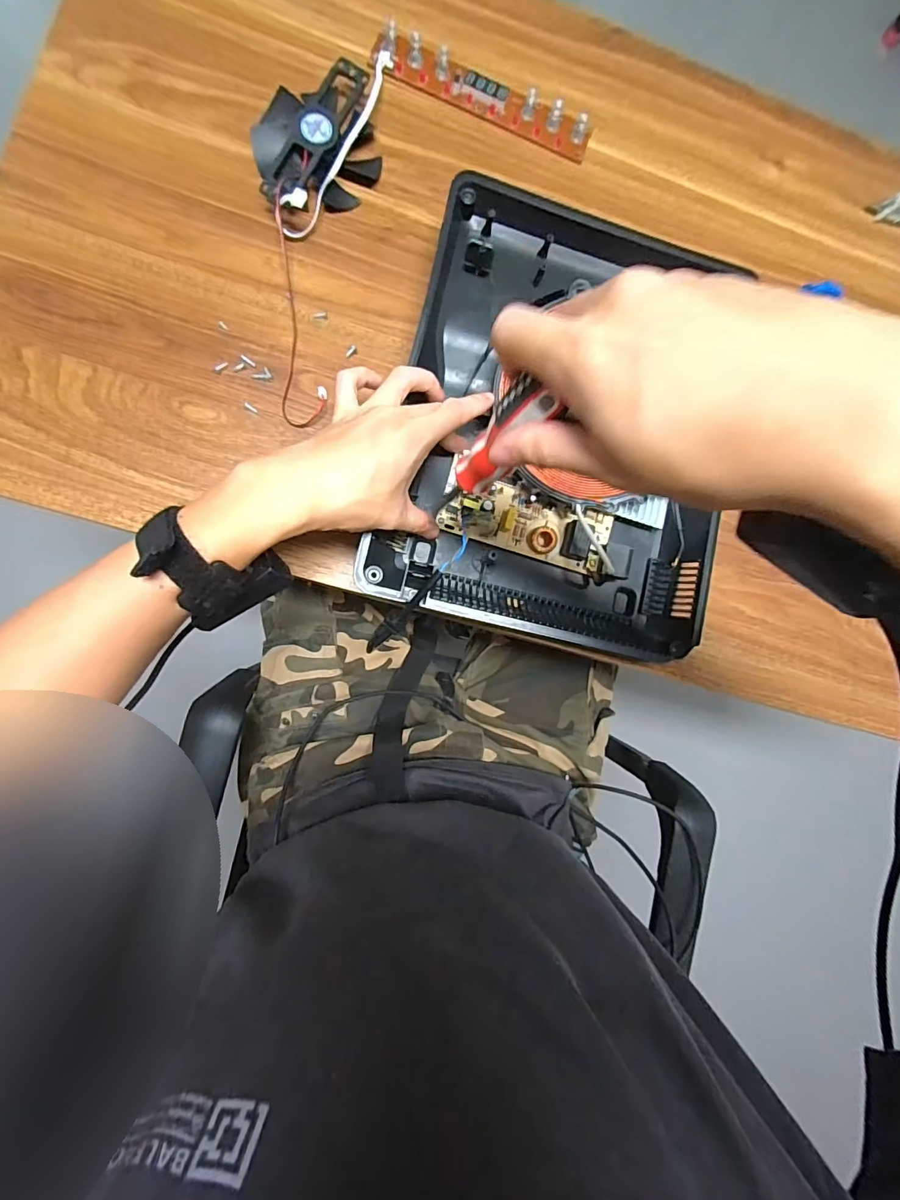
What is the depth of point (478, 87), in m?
0.423
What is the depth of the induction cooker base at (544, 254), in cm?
39.9
